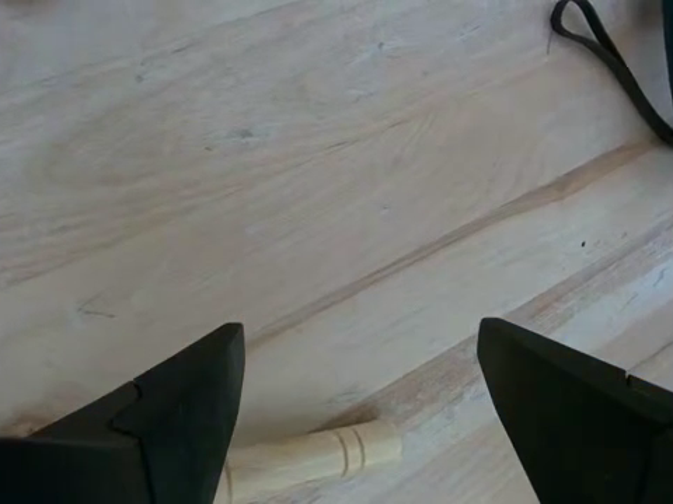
**Question:** Distance of pixel (511, 60) from the lens? I need it in cm. A rough figure will do.
**Answer:** 18 cm

**Question:** whether pixel (118, 21) is farther from the viewer than the trowel handle near (313, 452)
**Answer:** Nope

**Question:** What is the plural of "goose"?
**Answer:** Geese

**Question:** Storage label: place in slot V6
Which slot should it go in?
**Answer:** It should go in slot V6.

**Question:** How far back from the lens is pixel (454, 115)? I need it in cm. A rough figure will do.
**Answer:** 17 cm

**Question:** which one closer to camera, pixel (354, 45) or pixel (401, 415)?
**Answer:** Pixel (354, 45)

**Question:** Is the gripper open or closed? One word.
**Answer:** Open

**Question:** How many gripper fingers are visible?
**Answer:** Two gripper fingers are visible.

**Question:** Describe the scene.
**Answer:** A pale wooden surface with brown grain streaks fills most of the view. A light wooden piece with grooves around it lies near the bottom, partly hidden by the black gripper. A black strap-like loop is at the top right.

